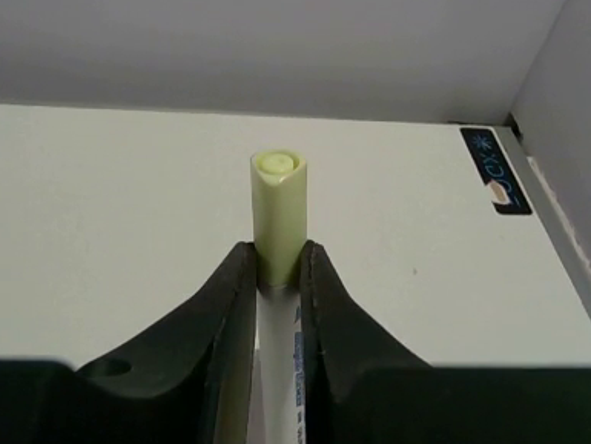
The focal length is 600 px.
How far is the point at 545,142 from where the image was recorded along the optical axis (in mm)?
577

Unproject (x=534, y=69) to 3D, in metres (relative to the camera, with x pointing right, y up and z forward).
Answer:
(0.241, 0.153, 0.593)

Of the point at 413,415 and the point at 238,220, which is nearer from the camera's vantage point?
the point at 413,415

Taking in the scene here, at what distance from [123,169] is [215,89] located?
0.473 ft

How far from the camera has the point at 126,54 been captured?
53.3 cm

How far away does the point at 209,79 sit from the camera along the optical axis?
1.848 feet

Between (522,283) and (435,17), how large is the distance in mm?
253

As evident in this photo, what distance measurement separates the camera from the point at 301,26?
0.534m

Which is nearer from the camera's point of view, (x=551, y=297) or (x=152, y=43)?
(x=551, y=297)

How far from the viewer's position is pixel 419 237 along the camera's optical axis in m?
0.475

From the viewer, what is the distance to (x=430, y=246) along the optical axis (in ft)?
1.545

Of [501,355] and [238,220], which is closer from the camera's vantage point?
[501,355]

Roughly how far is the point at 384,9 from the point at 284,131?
0.465ft

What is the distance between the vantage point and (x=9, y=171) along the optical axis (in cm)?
45.3

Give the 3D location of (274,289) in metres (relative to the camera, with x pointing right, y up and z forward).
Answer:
(-0.005, -0.017, 0.155)

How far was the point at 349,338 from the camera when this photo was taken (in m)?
0.090

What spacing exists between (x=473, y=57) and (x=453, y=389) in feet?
1.964

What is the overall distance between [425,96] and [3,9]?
1.303 feet

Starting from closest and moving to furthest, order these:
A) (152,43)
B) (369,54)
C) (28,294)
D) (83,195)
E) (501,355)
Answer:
(28,294) < (501,355) < (83,195) < (152,43) < (369,54)

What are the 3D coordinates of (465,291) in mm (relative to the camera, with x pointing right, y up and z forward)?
(127, -51, 448)

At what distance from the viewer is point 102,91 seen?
0.557 m

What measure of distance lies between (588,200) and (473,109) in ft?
0.548

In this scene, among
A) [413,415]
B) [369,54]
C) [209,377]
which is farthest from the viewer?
[369,54]
